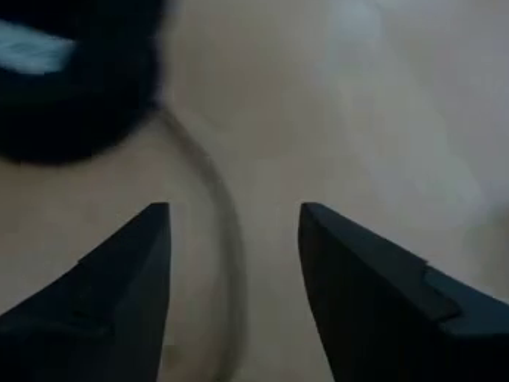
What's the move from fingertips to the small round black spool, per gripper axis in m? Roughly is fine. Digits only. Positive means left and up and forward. 0.05, 0.02, 0.01
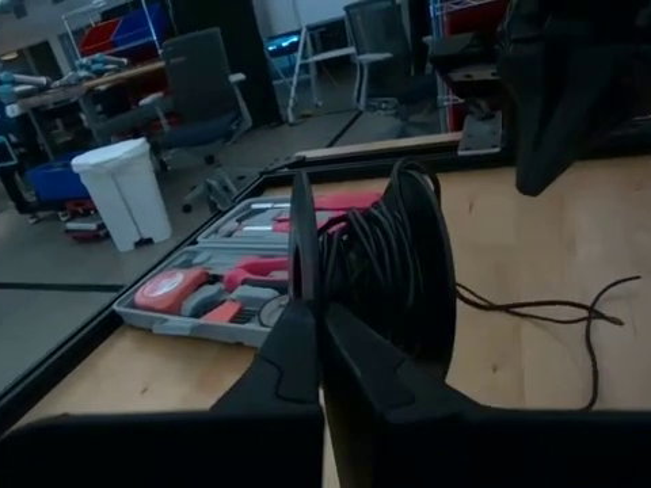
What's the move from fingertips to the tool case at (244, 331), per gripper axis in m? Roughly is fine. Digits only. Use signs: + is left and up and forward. 0.04, -0.12, 0.19
